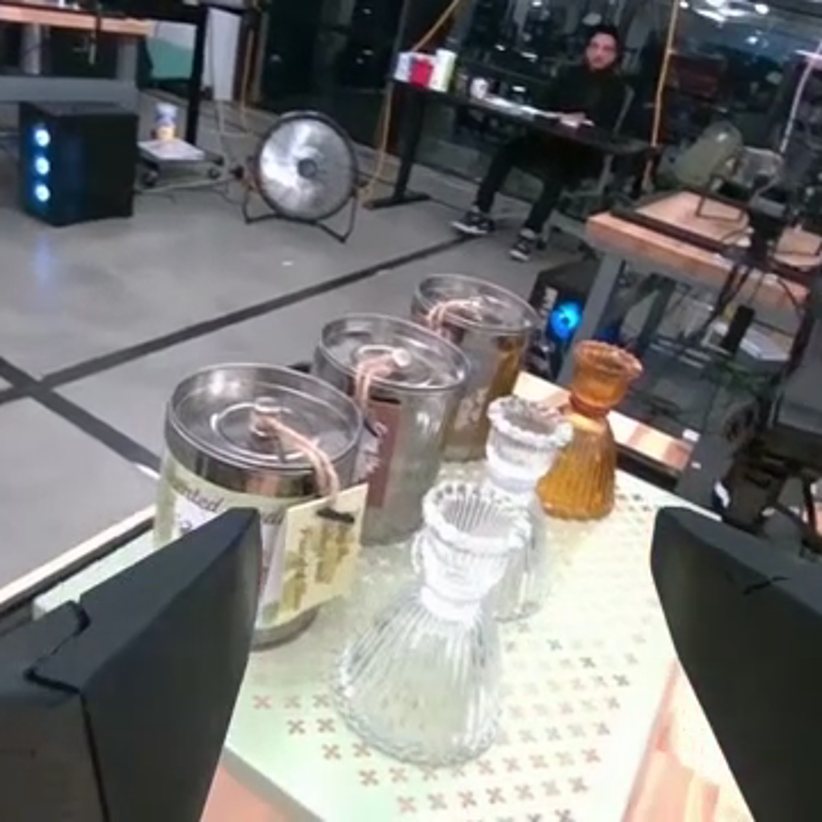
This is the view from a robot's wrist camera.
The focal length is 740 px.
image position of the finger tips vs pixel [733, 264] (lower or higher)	lower
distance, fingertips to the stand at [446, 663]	161mm
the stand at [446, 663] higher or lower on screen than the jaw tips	lower
